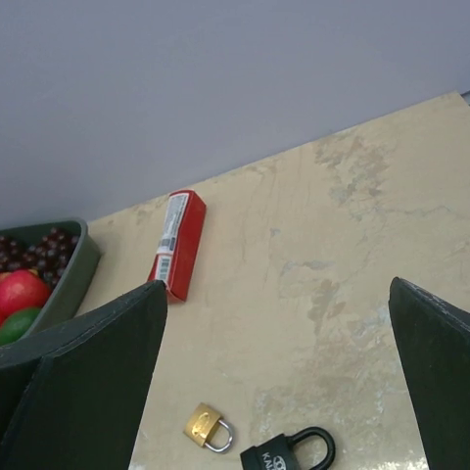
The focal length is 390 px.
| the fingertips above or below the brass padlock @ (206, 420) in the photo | above |
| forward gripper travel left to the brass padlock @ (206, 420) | 0.036 meters |
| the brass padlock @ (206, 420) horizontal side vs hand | left |
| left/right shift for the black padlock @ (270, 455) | 0.007 meters to the left |
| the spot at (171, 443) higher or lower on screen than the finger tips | lower |
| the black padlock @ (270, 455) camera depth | 0.363 meters |
